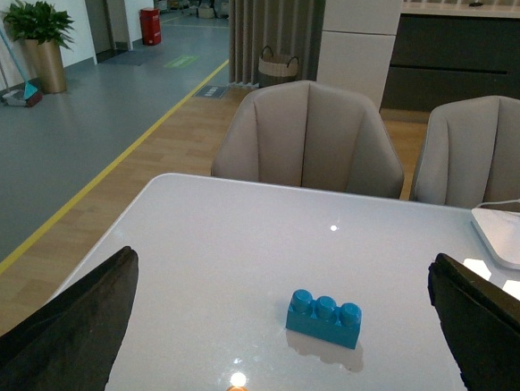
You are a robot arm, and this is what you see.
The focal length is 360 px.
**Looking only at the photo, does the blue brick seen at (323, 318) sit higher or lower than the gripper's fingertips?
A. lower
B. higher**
A.

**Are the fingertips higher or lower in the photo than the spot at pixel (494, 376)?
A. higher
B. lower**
A.

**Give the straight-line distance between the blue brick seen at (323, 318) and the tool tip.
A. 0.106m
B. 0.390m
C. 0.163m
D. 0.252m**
B.

